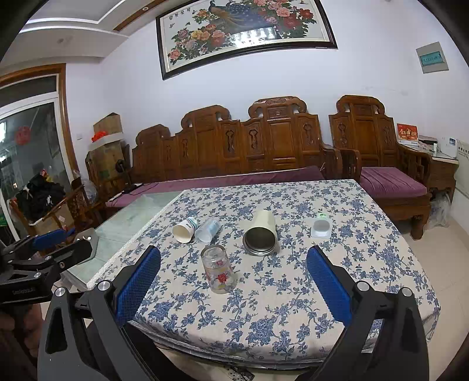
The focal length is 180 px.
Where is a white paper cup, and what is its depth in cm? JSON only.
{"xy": [183, 232], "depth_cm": 57.3}
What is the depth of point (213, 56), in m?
1.362
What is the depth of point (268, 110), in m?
1.449
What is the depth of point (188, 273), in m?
0.447
